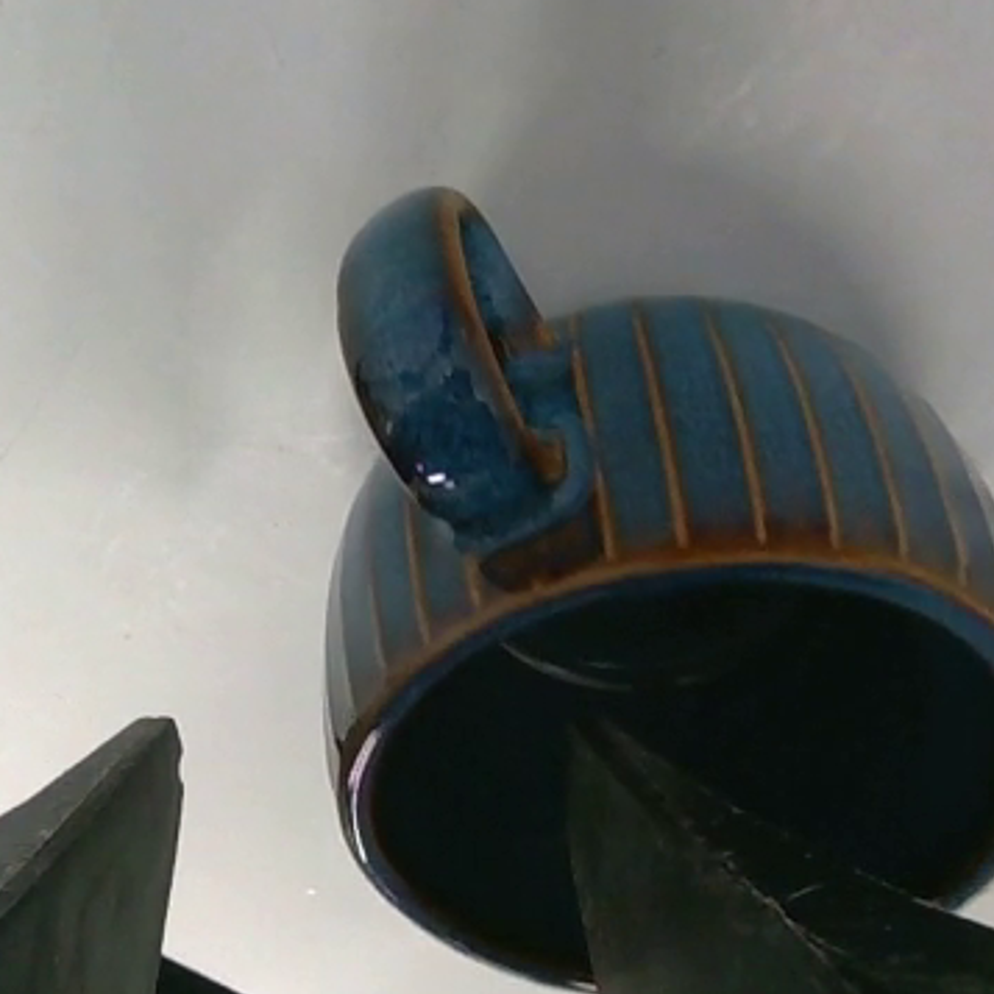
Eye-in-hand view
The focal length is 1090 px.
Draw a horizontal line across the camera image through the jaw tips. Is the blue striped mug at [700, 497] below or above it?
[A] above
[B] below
[A]
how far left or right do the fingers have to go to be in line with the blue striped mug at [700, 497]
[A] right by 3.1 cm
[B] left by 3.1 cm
[A]
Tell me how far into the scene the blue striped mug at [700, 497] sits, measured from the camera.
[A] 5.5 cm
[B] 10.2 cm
[B]
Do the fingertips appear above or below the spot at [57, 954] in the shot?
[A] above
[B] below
[A]
